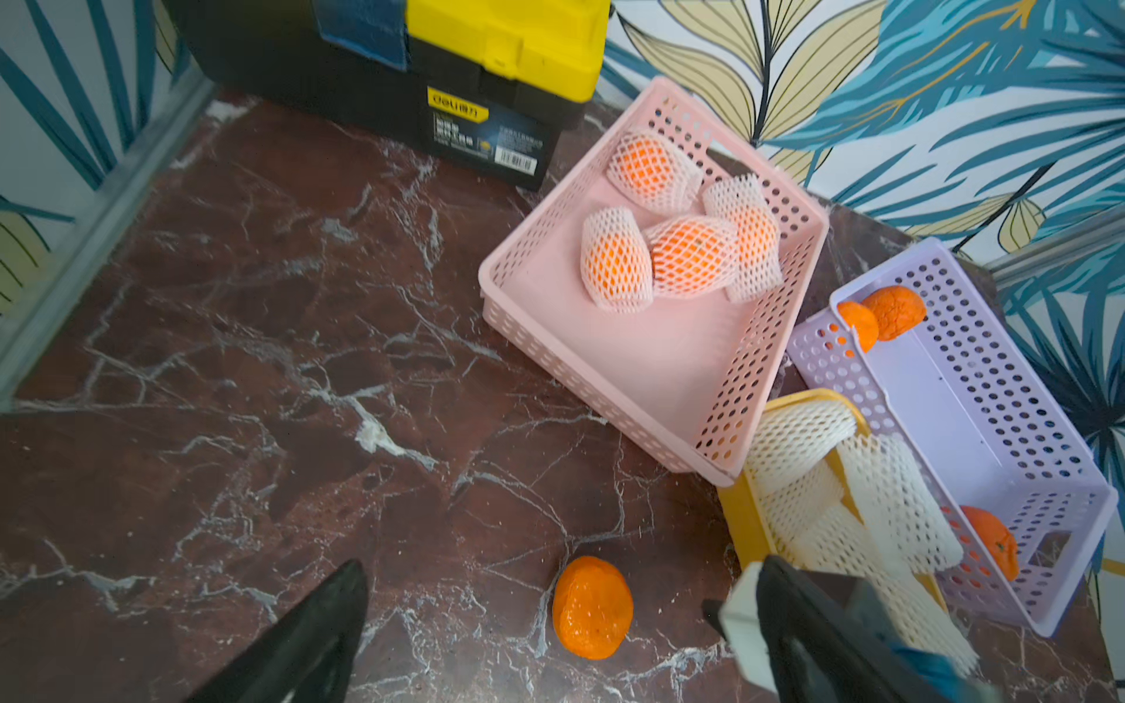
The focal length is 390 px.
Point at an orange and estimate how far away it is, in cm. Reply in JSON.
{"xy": [591, 613], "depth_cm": 28.9}
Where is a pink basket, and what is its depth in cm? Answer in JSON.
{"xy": [674, 369], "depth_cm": 42.1}
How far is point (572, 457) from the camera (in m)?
0.362
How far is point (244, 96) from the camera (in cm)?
37.9
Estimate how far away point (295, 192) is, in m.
0.365
